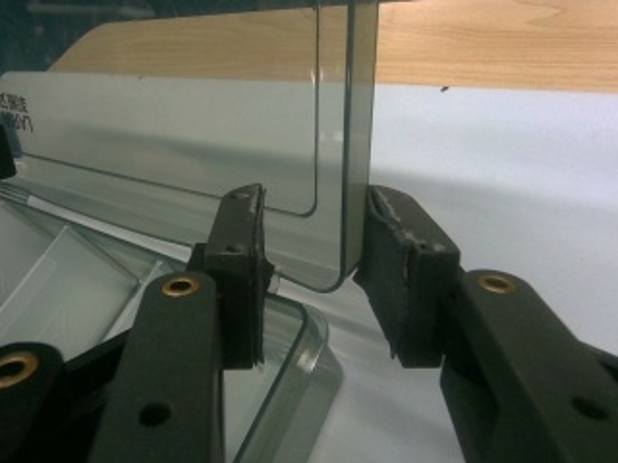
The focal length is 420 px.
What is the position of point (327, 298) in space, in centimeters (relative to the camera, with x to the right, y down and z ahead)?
(0.6, 2.3, 14.6)

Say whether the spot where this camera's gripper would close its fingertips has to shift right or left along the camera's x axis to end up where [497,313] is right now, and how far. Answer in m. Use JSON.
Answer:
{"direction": "right", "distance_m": 0.027}

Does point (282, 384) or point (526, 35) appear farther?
point (526, 35)

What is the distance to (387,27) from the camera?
255 millimetres

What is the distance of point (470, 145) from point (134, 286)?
0.143 meters

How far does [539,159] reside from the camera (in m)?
0.147

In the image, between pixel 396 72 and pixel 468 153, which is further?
pixel 396 72

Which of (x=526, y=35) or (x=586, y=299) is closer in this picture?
(x=586, y=299)

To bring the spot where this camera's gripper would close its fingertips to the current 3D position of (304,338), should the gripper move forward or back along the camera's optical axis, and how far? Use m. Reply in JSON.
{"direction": "back", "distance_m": 0.020}

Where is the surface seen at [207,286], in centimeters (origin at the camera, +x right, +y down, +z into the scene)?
(-1.7, 0.9, 7.1)

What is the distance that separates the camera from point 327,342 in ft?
0.444

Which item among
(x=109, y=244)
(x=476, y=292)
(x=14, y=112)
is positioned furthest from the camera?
(x=14, y=112)

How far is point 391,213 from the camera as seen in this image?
0.091 metres

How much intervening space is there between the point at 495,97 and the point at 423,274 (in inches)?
4.81

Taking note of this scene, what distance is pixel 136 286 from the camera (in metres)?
0.169

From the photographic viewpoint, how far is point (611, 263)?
121 millimetres

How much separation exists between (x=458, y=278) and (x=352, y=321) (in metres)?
0.065

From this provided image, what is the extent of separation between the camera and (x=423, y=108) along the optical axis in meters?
0.177

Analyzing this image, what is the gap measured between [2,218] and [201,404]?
0.161 metres

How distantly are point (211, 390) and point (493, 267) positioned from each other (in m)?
0.105

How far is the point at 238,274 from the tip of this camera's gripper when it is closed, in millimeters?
42

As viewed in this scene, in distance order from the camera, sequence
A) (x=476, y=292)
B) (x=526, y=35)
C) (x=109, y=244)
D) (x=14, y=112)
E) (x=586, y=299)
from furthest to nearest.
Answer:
(x=526, y=35) → (x=14, y=112) → (x=109, y=244) → (x=586, y=299) → (x=476, y=292)

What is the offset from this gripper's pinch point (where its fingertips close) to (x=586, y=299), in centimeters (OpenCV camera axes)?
(7.3, 1.2, 0.6)

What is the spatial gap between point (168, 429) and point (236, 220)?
4.5 centimetres

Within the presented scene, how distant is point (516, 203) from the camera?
5.54 inches

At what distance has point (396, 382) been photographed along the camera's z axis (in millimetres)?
122

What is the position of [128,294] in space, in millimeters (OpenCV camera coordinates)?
(-74, 26, 167)
